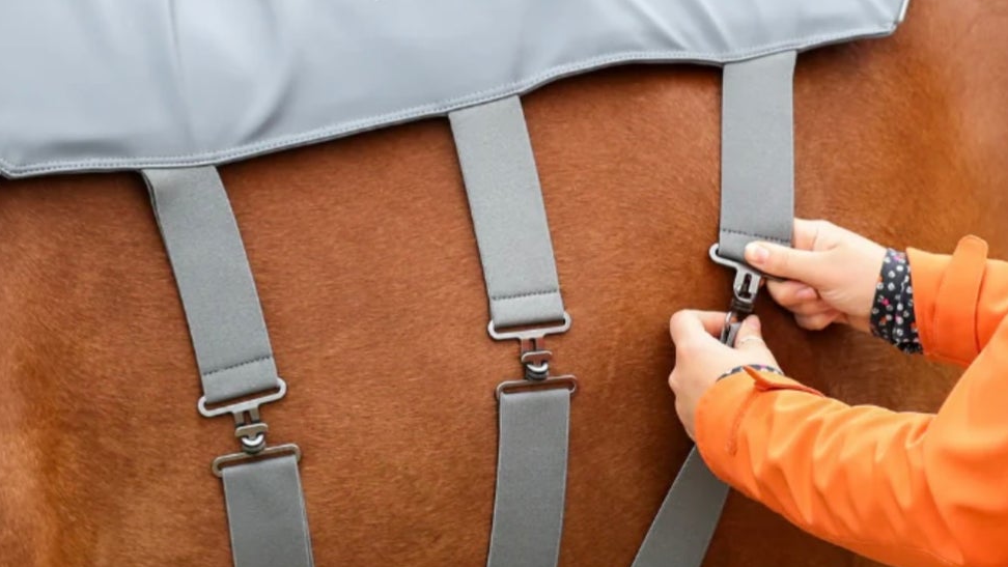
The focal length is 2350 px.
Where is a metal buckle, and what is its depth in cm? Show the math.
Pixel: (739, 293)
Edge pixels: (733, 345), (736, 259)
Apparent size = √((736 - 733)² + (345 - 259)²) = 86 px
True size ≈ 6.2 cm
Depth = focal length · true size / apparent size = 2350 · 6.2 / 86 = 169.4 cm
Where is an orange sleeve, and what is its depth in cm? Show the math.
Pixel: (962, 298)
Edge pixels: (928, 357), (988, 246)
Apparent size = √((988 - 928)² + (357 - 246)²) = 126 px
True size ≈ 8.7 cm
Depth = focal length · true size / apparent size = 2350 · 8.7 / 126 = 162.3 cm
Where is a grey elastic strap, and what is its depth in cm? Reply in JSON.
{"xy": [514, 506], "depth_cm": 165.1}
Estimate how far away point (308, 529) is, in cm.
161.6
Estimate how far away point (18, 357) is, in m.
1.564
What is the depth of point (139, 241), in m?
1.598
